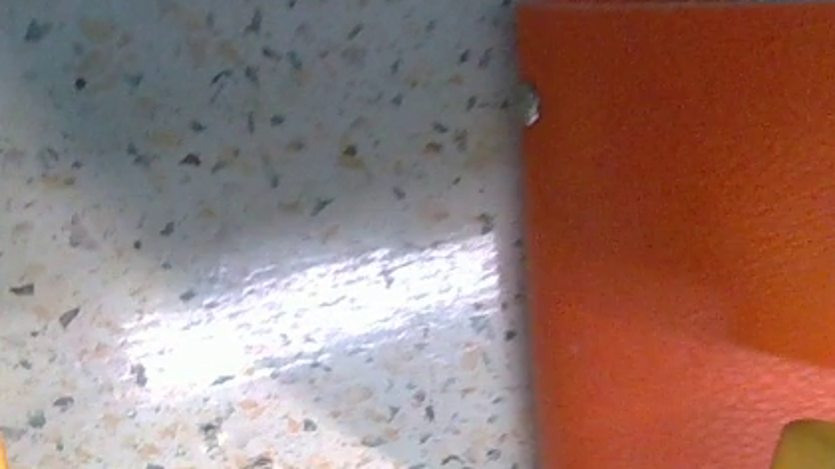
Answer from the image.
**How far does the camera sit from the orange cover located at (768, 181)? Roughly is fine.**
103 millimeters

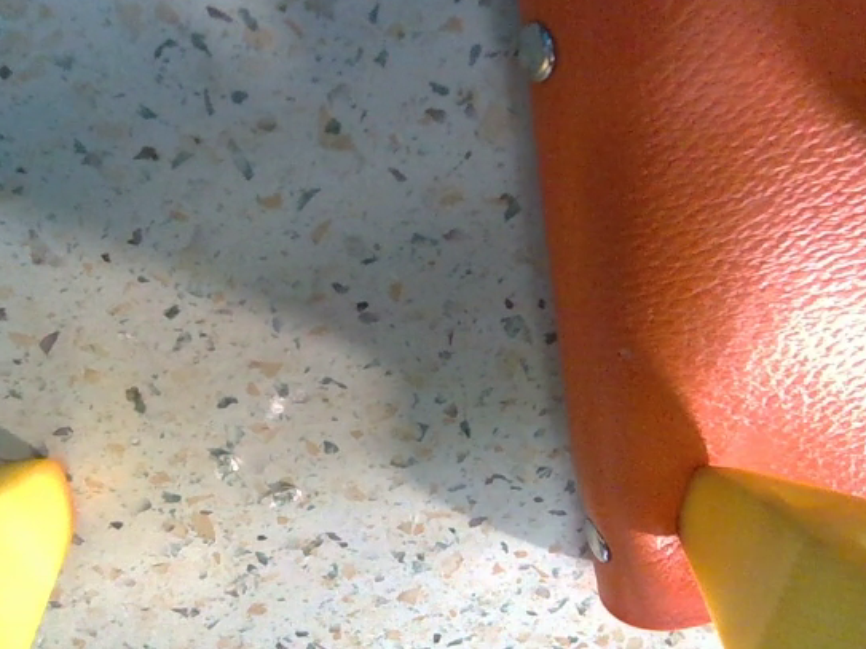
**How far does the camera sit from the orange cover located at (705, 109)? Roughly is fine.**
66 millimeters

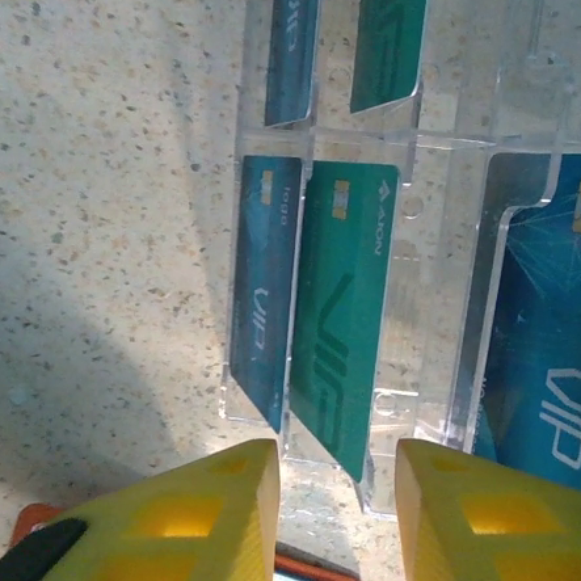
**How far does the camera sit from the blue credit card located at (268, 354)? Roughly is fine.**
171 millimeters

